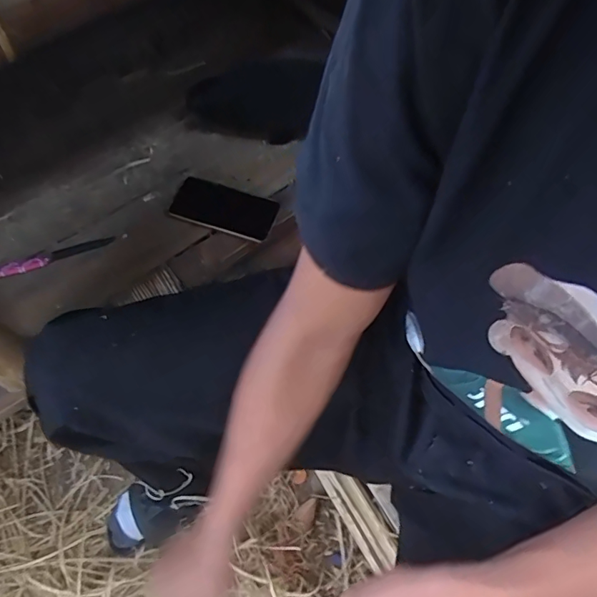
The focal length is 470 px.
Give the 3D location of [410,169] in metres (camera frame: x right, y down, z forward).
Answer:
(0.053, -0.061, 0.227)

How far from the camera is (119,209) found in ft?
2.438

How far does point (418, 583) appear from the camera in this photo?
0.324 meters

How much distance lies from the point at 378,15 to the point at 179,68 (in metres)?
0.795

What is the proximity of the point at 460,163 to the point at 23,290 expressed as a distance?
66.9 centimetres

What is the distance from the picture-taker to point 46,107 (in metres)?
0.725

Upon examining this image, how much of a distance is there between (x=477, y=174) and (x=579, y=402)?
146mm

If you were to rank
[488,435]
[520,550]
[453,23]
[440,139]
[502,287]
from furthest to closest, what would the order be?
[488,435]
[520,550]
[502,287]
[440,139]
[453,23]

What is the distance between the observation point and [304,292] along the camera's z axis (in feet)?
1.091

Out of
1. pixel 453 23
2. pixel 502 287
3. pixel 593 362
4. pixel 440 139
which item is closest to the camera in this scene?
pixel 453 23

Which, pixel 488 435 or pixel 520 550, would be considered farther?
pixel 488 435

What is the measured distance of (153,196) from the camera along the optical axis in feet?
2.489

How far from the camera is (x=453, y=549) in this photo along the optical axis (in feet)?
1.345

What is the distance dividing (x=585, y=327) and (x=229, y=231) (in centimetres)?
56.0

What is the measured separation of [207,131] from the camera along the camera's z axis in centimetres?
80.8

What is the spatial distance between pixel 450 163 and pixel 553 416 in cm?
18.5

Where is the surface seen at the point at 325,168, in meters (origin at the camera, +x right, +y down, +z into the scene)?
(0.016, -0.077, 0.282)

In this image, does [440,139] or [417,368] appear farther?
[417,368]

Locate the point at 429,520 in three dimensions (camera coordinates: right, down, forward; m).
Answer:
(0.119, 0.203, 0.425)

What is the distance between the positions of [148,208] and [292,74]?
357 millimetres

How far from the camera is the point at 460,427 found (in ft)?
1.281

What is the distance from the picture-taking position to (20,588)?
68.6 centimetres

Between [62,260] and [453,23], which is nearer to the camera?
[453,23]
